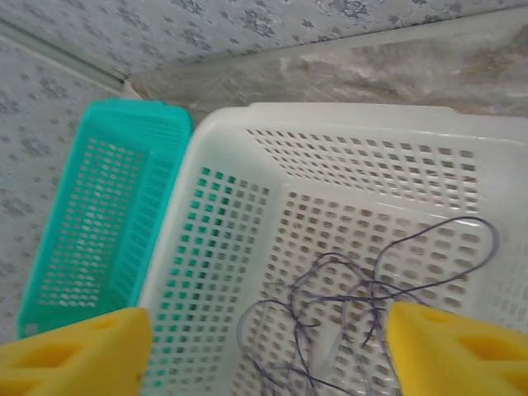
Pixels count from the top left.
In the photo, the white basket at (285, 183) is found to the right of the gripper.
Along where the gripper points, the separation between its tips and the white basket is 9.3 inches.
